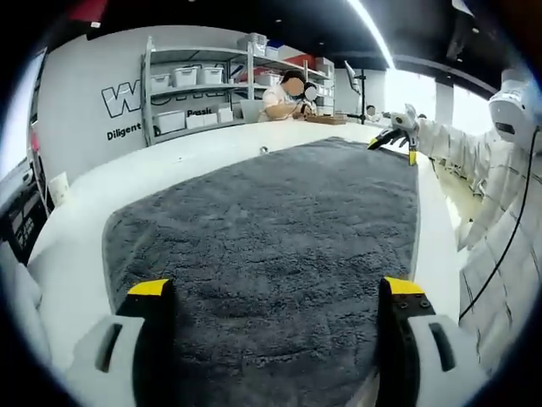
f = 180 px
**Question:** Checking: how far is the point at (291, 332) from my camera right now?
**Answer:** 8.4 cm

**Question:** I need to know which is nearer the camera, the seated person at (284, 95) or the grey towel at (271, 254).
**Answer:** The grey towel

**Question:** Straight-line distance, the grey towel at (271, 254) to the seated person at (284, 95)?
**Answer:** 173.4 cm

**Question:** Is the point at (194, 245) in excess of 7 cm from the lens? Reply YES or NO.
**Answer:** YES

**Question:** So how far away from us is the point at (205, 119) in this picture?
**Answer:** 219.1 cm

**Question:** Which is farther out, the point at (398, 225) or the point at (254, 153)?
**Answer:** The point at (254, 153)

